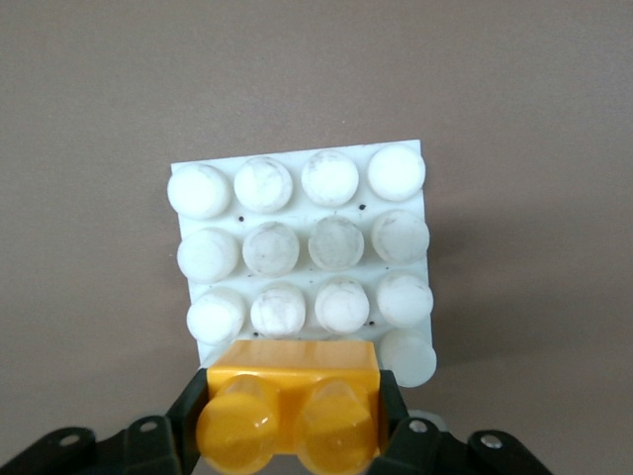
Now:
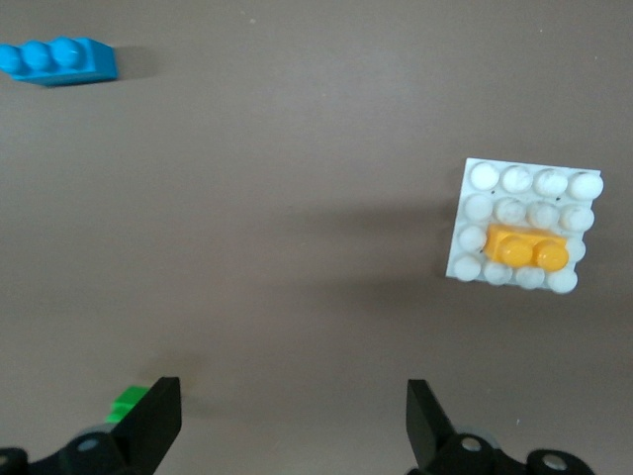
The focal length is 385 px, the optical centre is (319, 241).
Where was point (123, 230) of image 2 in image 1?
out of view
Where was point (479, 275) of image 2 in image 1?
hidden
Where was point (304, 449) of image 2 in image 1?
out of view
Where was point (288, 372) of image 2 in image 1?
out of view
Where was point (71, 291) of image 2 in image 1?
out of view
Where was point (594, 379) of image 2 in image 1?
out of view
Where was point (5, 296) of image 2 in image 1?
out of view
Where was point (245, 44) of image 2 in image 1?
out of view
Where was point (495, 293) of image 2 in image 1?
hidden
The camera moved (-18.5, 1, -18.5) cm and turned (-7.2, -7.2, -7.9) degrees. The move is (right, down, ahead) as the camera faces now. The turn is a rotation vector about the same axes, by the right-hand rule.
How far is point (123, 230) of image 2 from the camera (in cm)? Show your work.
Same point in image 1: out of view, so can't triangulate
Estimated depth ≈ 46.1 cm
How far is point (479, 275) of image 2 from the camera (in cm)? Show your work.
Same point in image 1: hidden, so can't triangulate
Estimated depth ≈ 40.8 cm
